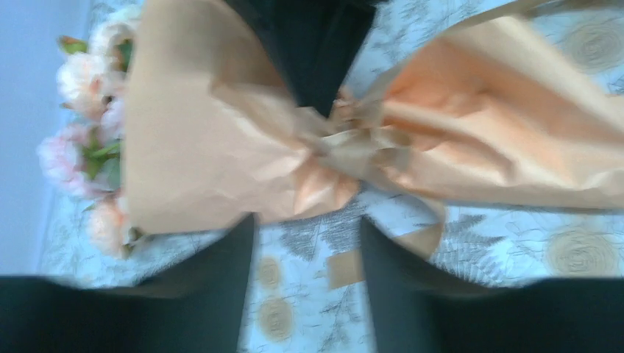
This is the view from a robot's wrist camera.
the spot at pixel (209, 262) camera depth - 9 cm
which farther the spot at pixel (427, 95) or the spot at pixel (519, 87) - The spot at pixel (427, 95)
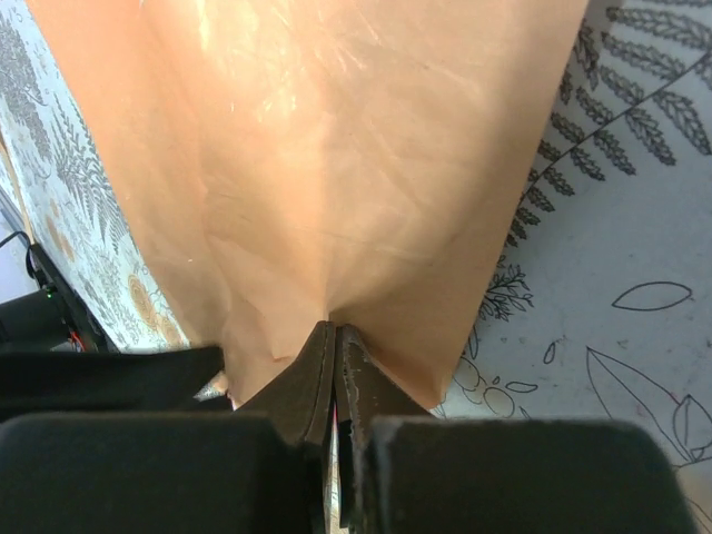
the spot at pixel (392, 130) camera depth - 11 cm
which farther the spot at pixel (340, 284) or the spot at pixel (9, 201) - The spot at pixel (9, 201)
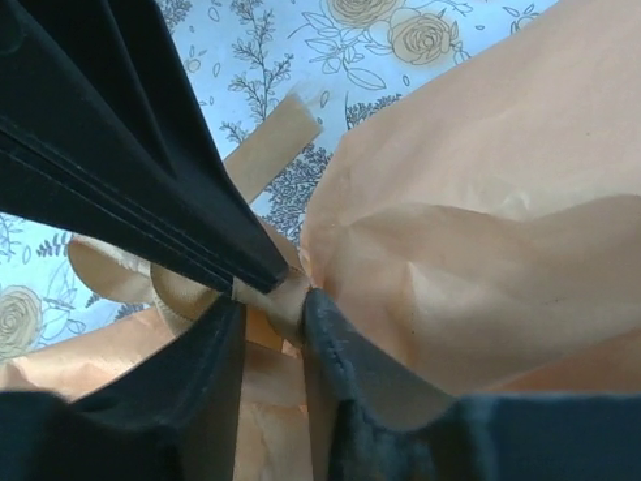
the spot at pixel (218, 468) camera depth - 8 cm
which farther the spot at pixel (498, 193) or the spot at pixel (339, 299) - The spot at pixel (339, 299)
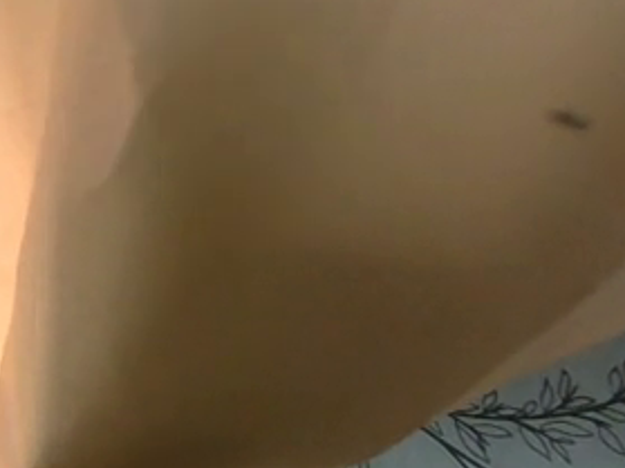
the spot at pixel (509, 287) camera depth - 11 cm
